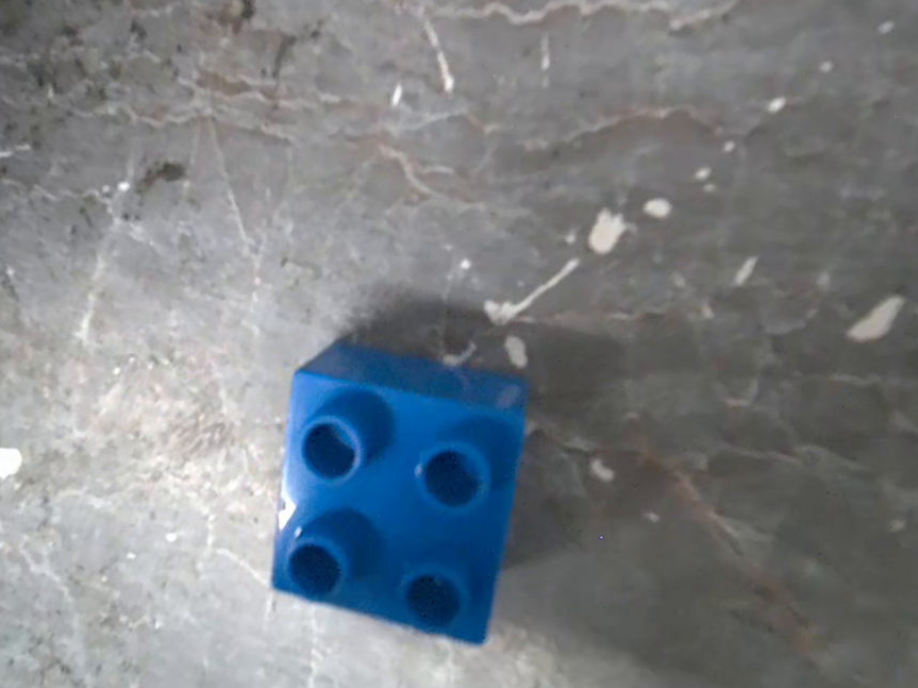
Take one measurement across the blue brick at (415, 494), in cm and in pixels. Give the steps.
Physical size ≈ 3.1 cm
Edge pixels: (284, 468), (511, 513)
Size in the image = √((511 − 284)² + (513 − 468)²) = 231 px
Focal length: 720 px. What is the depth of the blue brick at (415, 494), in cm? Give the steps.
Depth = focal length × physical size ÷ size in the image = 720 × 3.1 ÷ 231 = 9.7 cm
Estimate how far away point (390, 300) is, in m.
0.11
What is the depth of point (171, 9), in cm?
11.2
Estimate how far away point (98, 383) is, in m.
0.13
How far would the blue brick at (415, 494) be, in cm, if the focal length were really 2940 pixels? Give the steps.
Depth = focal length × physical size ÷ size in the image = 2940 × 3.1 ÷ 231 = 39.5 cm
